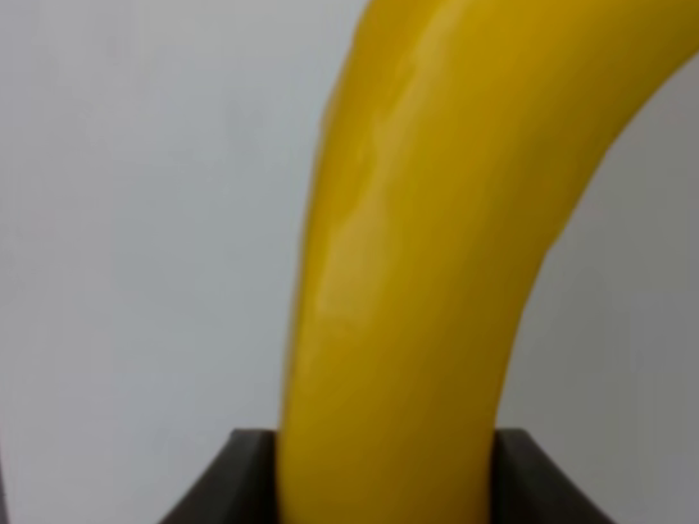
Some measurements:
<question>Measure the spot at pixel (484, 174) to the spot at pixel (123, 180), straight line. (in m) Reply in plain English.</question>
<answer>The distance separating the spot at pixel (484, 174) and the spot at pixel (123, 180) is roughly 0.162 m.</answer>
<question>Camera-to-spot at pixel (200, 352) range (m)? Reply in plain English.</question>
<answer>Seen from the camera, the spot at pixel (200, 352) lies at a depth of 0.233 m.</answer>
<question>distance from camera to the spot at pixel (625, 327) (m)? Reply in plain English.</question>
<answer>Seen from the camera, the spot at pixel (625, 327) lies at a depth of 0.225 m.</answer>
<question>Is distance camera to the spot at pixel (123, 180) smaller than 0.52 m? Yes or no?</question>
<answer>yes</answer>
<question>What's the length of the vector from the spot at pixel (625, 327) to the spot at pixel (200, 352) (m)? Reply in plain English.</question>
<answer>The segment joining the spot at pixel (625, 327) and the spot at pixel (200, 352) has a length of 0.125 m.</answer>
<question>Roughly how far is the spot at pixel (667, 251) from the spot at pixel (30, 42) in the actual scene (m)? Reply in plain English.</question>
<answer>The Euclidean distance from the spot at pixel (667, 251) to the spot at pixel (30, 42) measures 0.192 m.</answer>
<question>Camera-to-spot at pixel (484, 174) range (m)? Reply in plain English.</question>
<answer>The camera is separated from the spot at pixel (484, 174) by 0.089 m.</answer>
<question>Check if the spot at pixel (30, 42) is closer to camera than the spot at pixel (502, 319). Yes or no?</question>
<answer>no</answer>
